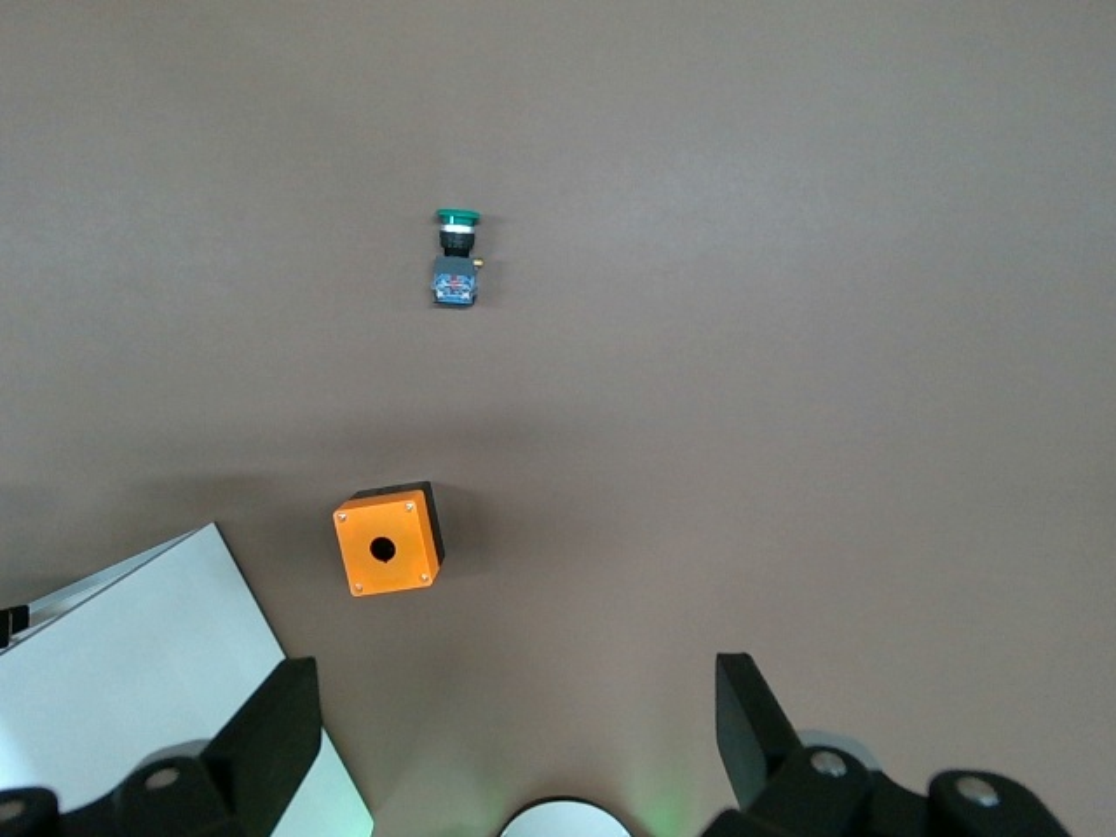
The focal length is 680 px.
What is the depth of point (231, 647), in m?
0.580
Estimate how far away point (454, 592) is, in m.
0.645
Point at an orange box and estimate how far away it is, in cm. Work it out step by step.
Position in the image: (389, 536)
Endpoints: (379, 489), (399, 590)
Span in the image = sqrt((399 - 379)**2 + (590 - 489)**2) = 103 px
True span ~ 8.9 cm
Distance from the camera = focal length * true span / span in the image = 680 * 8.9 / 103 = 58.8 cm
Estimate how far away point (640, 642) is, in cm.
65.1
